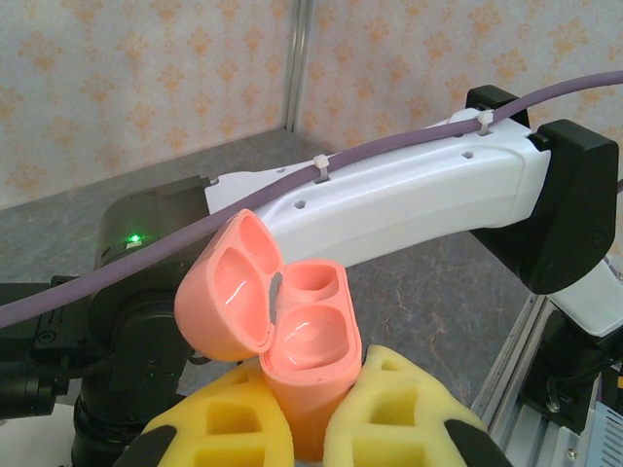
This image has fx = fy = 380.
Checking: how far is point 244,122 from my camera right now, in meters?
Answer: 0.948
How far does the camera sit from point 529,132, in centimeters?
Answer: 20.9
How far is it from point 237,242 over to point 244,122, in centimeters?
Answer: 91.1
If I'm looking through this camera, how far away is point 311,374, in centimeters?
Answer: 7.3
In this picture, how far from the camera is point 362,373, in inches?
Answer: 3.1
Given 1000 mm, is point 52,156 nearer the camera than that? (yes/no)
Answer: yes
